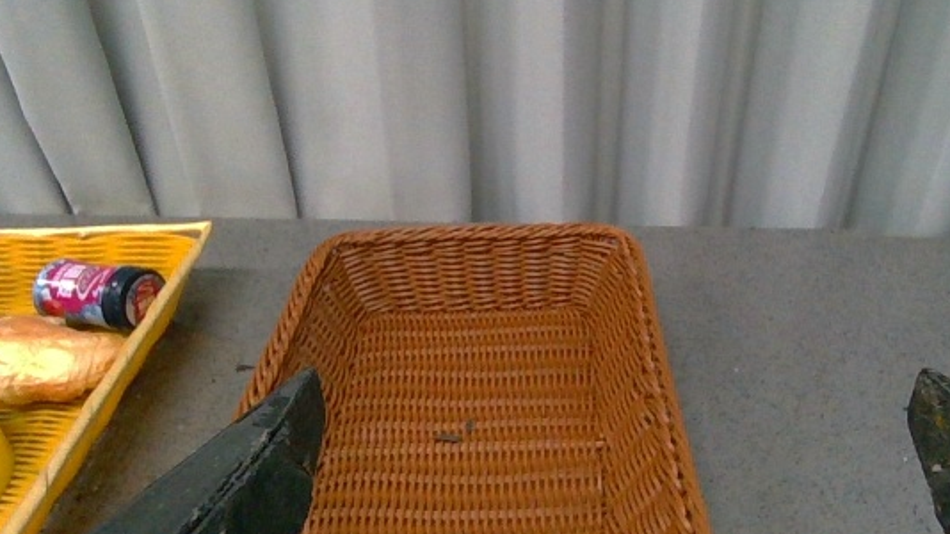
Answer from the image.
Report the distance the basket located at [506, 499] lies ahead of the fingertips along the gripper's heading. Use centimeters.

~19.6 centimeters

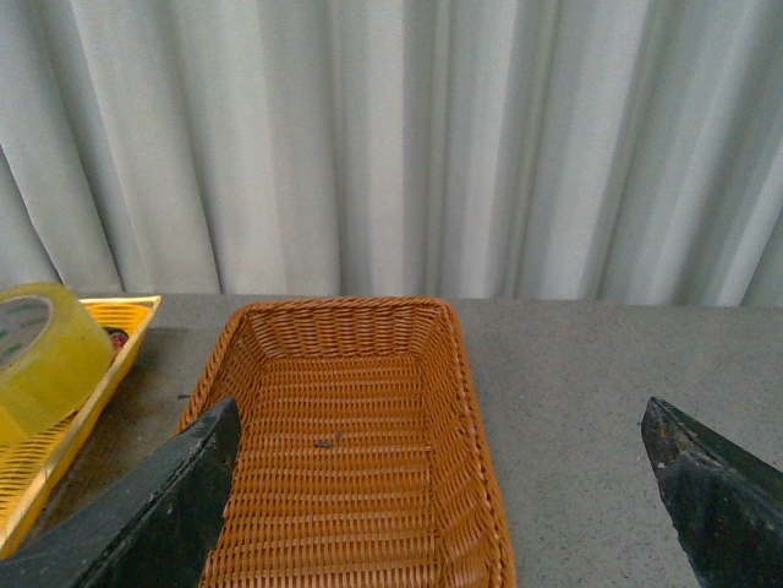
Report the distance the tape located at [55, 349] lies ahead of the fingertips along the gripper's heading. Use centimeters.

~21.1 centimeters

